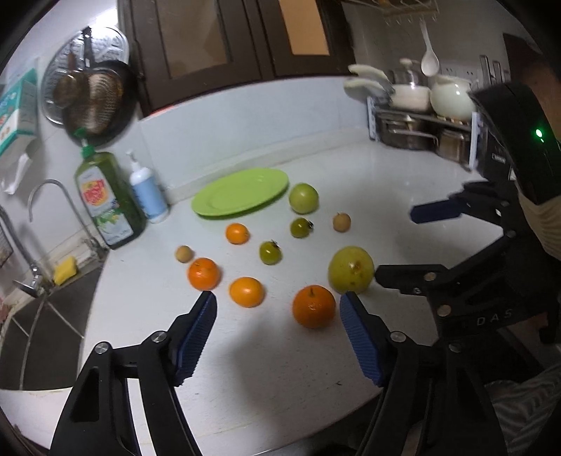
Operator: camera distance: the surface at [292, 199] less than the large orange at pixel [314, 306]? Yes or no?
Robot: no
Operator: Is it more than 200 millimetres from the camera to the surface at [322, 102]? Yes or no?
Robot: yes
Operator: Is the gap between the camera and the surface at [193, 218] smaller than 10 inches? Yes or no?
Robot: no
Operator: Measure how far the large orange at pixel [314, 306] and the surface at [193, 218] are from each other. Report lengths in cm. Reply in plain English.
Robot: The segment joining the large orange at pixel [314, 306] and the surface at [193, 218] has a length of 35.0 centimetres.
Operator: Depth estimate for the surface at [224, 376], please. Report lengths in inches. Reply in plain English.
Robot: The estimated depth of the surface at [224, 376] from the camera is 6.5 inches.
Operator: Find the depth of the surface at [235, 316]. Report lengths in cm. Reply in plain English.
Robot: Relative to the camera, the surface at [235, 316] sits at a depth of 22.0 centimetres.
